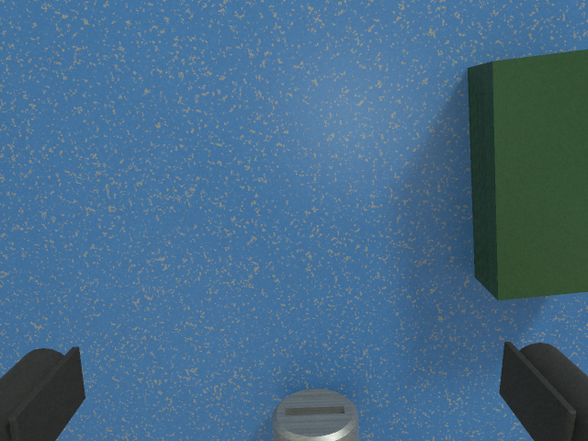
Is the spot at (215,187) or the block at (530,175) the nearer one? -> Pretty sure it's the block at (530,175).
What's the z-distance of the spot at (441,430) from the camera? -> Depth: 23.0 cm.
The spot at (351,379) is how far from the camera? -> 22.5 cm, roughly.
